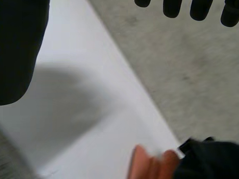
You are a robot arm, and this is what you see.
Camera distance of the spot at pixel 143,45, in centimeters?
53.6 cm

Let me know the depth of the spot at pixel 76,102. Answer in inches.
9.4 in

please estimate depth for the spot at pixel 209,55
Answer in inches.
19.4 in

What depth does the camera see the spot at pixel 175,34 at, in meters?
0.507 m

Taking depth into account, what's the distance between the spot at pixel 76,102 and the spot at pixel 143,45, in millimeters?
343 mm

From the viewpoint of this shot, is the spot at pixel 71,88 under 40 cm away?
yes

